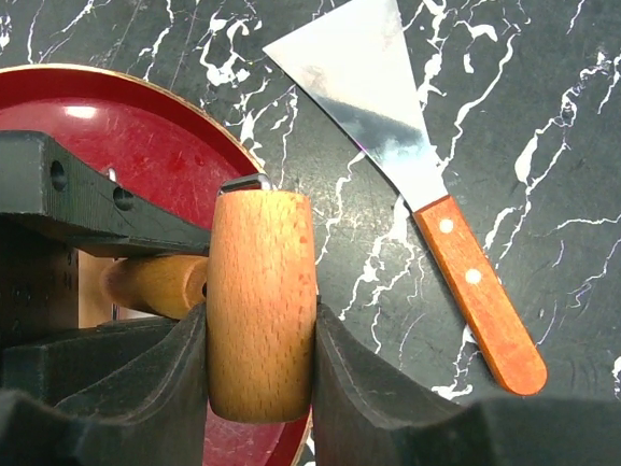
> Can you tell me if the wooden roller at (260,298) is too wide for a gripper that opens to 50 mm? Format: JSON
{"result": false}
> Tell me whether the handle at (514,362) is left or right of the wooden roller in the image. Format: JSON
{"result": "right"}
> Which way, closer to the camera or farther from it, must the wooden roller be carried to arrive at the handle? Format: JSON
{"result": "farther"}
